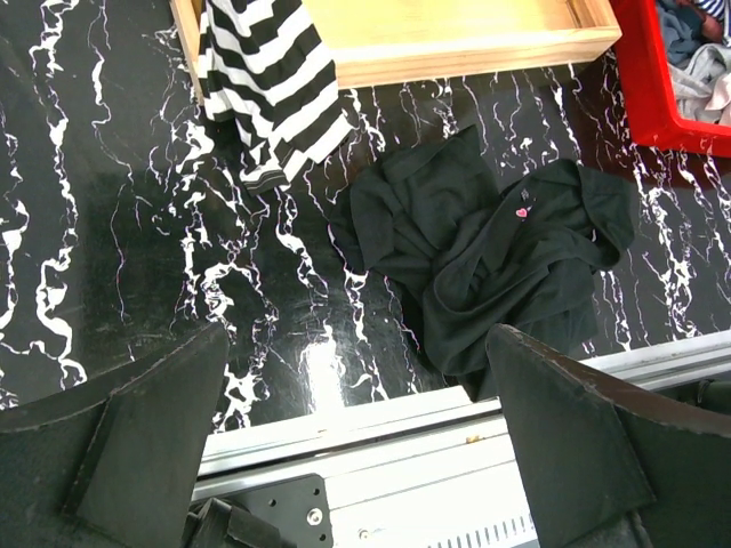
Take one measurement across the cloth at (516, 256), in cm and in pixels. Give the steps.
Actual size ≈ 28.2 cm
Edges: (421, 146), (586, 338)
Size in pixels = sqrt((586 - 421)^2 + (338 - 146)^2) = 253 px
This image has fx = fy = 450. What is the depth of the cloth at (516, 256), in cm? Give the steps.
Depth = focal length * actual size / size in pixels = 450 * 28.2 / 253 = 50.2 cm
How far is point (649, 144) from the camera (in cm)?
64.0
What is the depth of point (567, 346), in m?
0.46
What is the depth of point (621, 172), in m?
0.62
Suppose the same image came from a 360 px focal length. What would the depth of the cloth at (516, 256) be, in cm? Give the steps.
Depth = focal length * actual size / size in pixels = 360 * 28.2 / 253 = 40.1 cm
